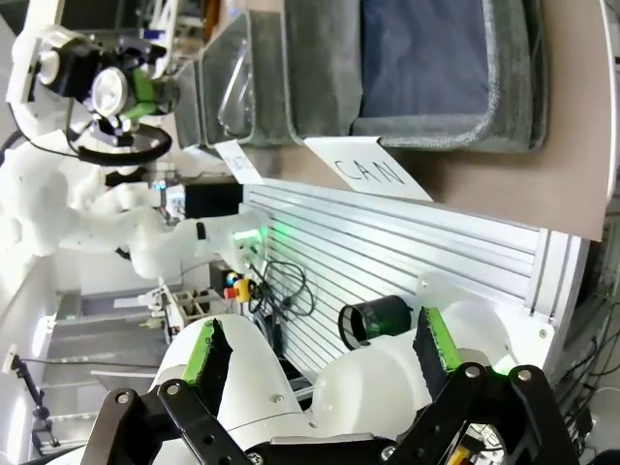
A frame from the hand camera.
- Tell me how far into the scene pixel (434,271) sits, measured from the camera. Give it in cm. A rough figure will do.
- 45 centimeters
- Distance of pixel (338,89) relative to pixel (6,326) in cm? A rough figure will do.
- 398 centimeters
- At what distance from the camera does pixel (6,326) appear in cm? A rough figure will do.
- 263 centimeters
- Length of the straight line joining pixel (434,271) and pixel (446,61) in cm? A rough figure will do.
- 27 centimeters
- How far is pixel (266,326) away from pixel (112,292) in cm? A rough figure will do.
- 508 centimeters
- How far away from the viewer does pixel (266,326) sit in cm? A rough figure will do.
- 104 centimeters
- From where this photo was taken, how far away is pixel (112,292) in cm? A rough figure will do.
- 512 centimeters
